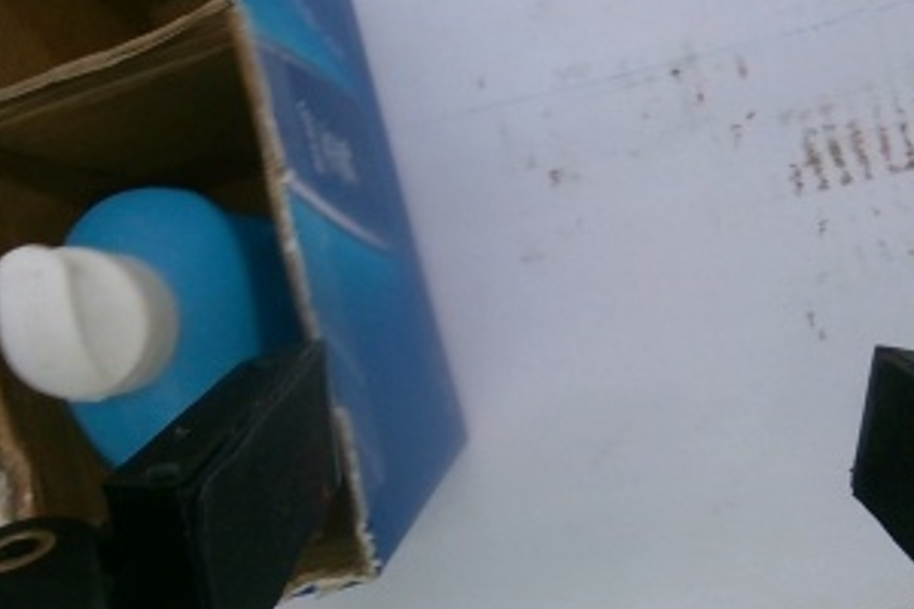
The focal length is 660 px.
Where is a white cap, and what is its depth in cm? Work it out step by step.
Pixel: (80, 321)
Edge pixels: (85, 248), (85, 400)
Size in the image = 400 - 248 = 152 px
Real size ≈ 3.2 cm
Distance from the camera = focal length · real size / size in the image = 660 · 3.2 / 152 = 13.9 cm
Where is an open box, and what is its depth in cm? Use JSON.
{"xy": [339, 226], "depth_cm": 20.6}
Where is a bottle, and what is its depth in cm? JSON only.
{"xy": [178, 312], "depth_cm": 15.6}
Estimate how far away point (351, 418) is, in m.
0.176
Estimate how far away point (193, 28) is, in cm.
16.5
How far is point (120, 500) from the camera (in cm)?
6.2
